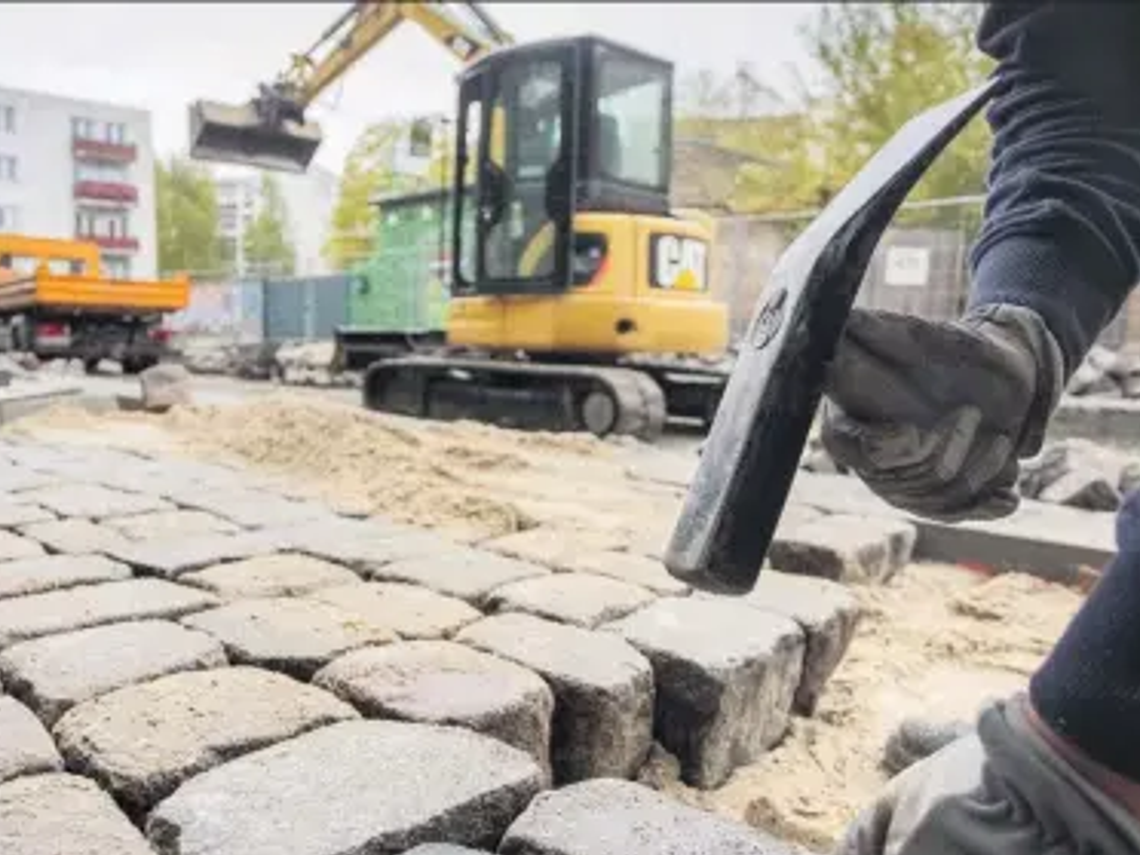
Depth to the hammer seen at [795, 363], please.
50.3 cm.
